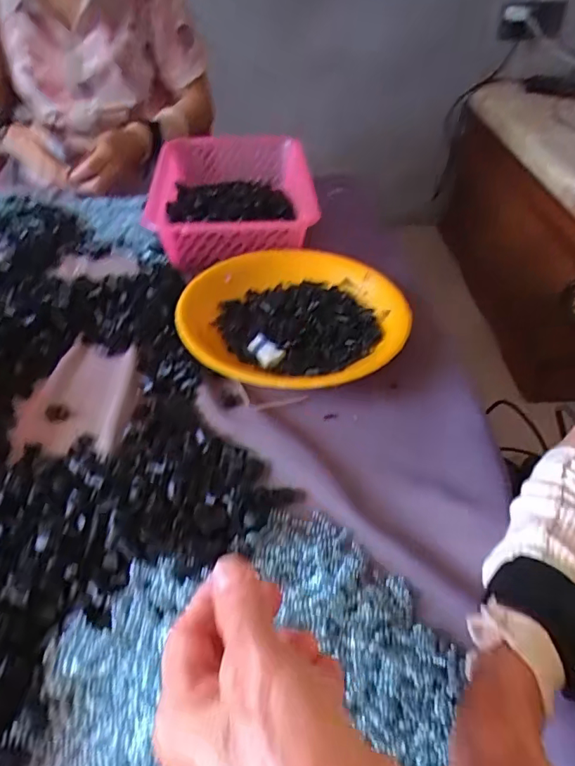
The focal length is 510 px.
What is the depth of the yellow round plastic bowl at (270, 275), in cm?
56.3
